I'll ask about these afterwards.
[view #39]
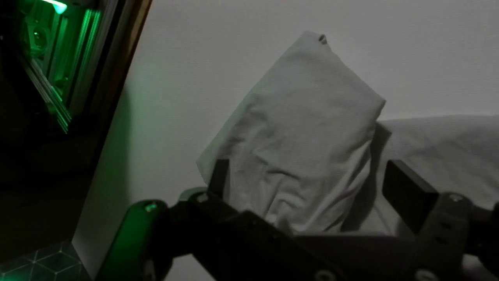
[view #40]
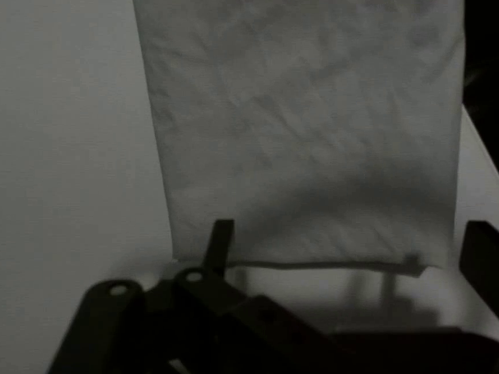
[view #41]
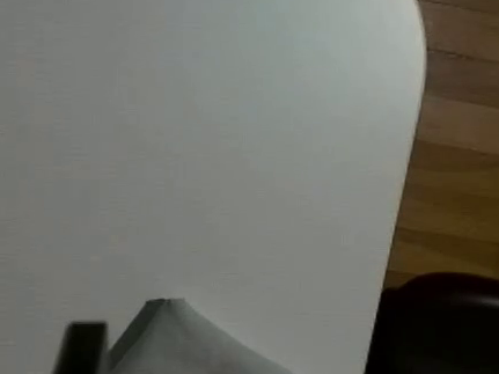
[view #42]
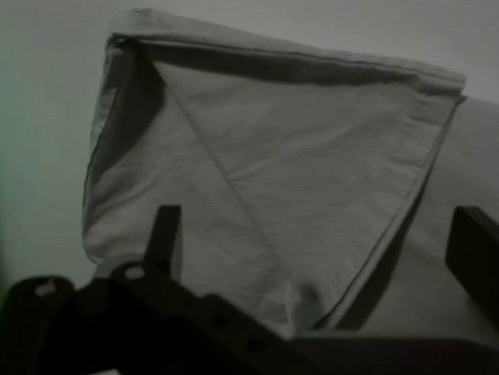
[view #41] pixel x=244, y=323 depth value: 45.1cm
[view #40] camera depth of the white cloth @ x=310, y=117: 23.7cm
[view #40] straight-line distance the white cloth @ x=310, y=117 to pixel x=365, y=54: 4.3cm
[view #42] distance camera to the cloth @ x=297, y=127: 26.4cm
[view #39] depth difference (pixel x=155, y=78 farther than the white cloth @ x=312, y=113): 15.4cm
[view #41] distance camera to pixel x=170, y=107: 43.1cm
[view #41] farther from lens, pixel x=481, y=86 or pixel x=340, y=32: Pixel x=481, y=86
